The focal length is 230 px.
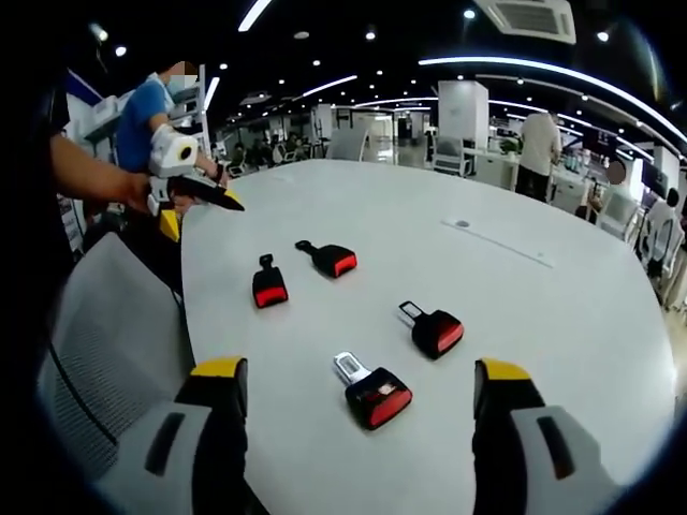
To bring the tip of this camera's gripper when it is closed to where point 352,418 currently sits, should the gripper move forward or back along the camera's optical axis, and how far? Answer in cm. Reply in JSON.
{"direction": "forward", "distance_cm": 5.0}

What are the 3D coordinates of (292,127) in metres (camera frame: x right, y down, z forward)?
(-1.736, -3.907, 5.523)

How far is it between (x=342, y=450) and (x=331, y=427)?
26 millimetres

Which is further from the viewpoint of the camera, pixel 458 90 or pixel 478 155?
pixel 458 90

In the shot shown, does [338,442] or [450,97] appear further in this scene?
[450,97]

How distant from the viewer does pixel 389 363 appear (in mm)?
227

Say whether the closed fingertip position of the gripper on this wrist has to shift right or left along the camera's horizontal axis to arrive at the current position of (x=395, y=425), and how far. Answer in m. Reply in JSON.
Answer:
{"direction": "right", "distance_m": 0.035}

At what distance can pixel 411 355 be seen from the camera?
0.233 m

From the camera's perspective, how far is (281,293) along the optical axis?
0.311 meters

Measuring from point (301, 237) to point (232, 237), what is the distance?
20.7cm

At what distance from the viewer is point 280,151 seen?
207.76 inches

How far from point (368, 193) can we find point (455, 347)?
2.098 feet

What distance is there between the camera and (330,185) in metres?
0.921

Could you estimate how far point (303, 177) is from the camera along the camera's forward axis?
112.8cm

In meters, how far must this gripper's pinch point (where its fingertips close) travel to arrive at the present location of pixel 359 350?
0.126

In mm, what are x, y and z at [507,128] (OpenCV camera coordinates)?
(4073, -3561, 4156)

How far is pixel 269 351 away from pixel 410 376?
0.540 feet

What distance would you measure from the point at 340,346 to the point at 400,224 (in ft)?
1.170

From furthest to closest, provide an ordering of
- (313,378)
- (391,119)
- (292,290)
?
(391,119)
(292,290)
(313,378)

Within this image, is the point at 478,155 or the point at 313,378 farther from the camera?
the point at 478,155

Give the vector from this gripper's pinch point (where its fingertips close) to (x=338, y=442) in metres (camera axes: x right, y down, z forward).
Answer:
(-0.017, 0.098, 0.029)

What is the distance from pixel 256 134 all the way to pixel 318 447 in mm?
6838

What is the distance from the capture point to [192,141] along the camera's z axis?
0.814 feet

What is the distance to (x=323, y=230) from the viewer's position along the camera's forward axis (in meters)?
0.526

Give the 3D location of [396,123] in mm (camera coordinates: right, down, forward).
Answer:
(1169, -3722, 5179)

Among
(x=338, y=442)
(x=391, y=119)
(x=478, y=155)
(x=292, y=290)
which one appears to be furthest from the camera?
(x=391, y=119)

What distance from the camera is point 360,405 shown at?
16.9 cm
